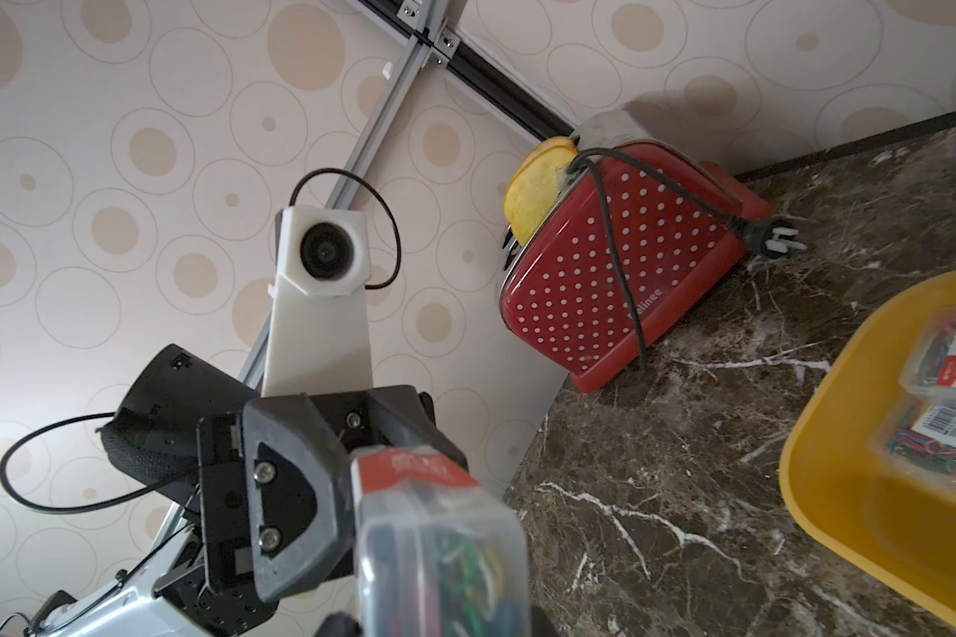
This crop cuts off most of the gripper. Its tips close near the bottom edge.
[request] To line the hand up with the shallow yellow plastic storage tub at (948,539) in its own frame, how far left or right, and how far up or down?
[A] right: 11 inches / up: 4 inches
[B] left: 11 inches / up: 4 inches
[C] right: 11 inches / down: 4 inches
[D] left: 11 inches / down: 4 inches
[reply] C
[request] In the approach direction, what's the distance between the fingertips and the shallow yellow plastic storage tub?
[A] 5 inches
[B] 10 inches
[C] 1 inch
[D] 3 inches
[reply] A
